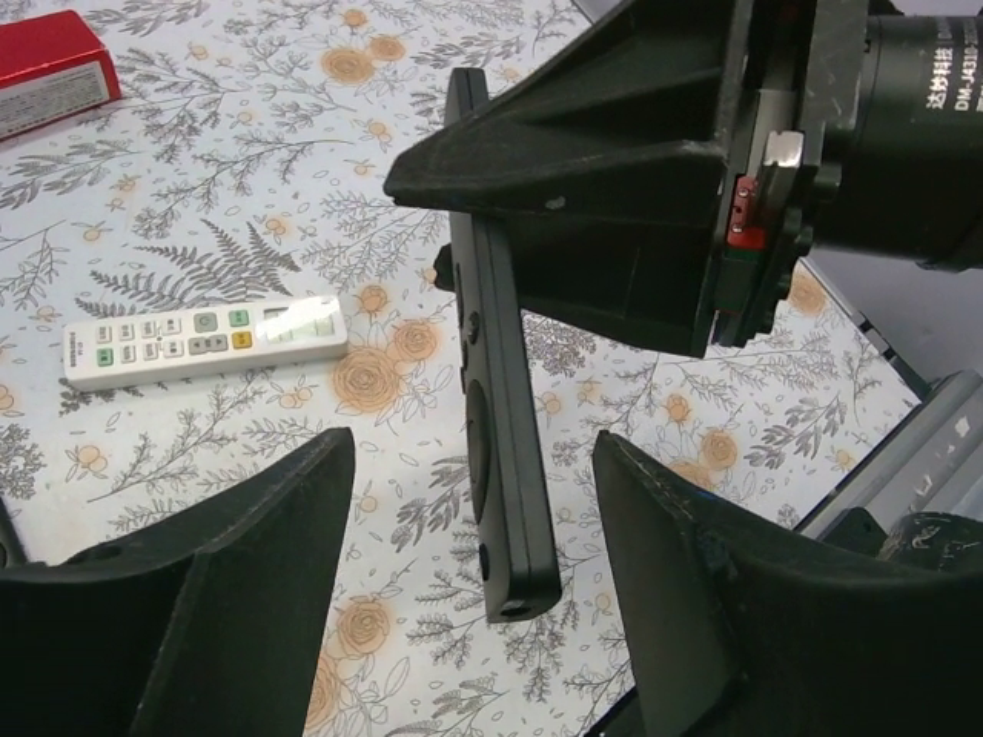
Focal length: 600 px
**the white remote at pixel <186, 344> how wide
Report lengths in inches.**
1.4 in.

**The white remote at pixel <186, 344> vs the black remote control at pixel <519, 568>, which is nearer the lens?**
The black remote control.

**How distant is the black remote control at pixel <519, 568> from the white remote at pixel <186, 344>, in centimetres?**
28.9 cm.

